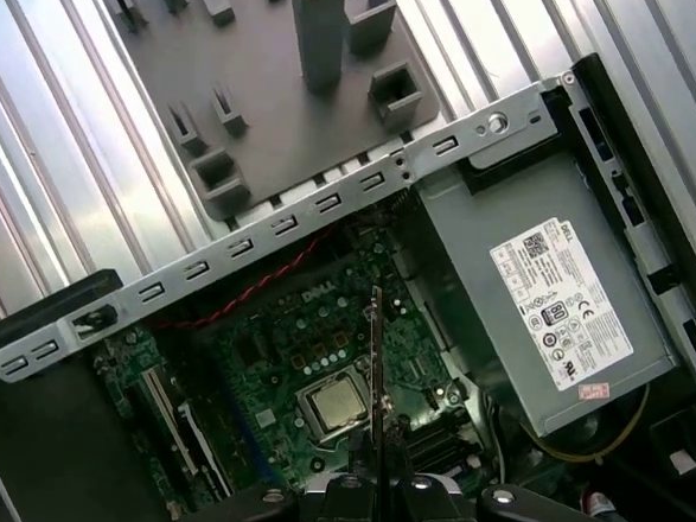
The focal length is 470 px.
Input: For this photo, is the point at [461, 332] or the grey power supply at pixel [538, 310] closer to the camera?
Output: The grey power supply at pixel [538, 310] is closest.
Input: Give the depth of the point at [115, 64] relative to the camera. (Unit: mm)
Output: It's roughly 378 millimetres from the lens.
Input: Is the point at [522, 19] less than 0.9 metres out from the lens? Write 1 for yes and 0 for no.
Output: 1
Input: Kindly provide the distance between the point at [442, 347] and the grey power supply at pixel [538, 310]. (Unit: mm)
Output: Just about 157 millimetres.
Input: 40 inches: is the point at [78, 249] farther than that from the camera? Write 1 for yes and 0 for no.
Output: 0
